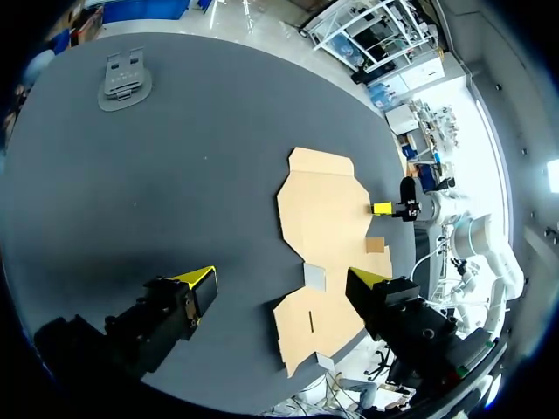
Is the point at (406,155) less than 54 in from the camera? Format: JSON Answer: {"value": false}
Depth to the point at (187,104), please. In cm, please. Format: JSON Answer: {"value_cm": 19.5}
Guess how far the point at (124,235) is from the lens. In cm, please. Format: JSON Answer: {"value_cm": 13.5}
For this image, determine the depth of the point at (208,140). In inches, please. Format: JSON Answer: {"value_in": 8.2}
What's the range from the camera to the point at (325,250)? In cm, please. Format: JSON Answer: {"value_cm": 29.1}
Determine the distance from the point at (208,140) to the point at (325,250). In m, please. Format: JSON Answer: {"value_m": 0.240}
